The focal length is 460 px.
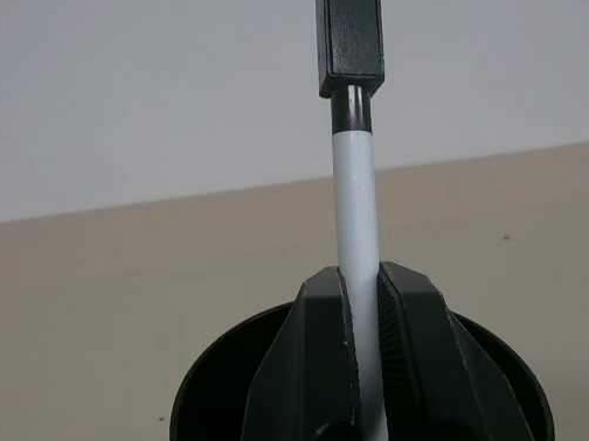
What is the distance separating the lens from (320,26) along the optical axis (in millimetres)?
108

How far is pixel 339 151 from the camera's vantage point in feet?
0.34

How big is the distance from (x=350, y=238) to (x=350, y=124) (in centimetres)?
2.6

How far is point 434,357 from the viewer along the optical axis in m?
0.06

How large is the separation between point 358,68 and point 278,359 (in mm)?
67

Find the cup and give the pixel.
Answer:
[215,426]

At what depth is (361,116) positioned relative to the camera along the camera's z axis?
103 mm

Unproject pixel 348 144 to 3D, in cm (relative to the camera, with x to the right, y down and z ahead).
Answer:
(1.2, -1.7, 10.1)

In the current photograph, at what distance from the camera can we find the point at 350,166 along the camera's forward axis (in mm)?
100

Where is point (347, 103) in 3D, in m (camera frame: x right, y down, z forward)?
(0.012, -0.026, 0.103)

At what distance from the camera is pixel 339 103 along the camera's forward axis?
104mm

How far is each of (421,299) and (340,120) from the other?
0.157ft

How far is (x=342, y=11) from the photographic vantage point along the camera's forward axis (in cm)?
10.6

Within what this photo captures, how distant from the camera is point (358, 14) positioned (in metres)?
0.11

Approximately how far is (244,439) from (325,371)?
13 mm
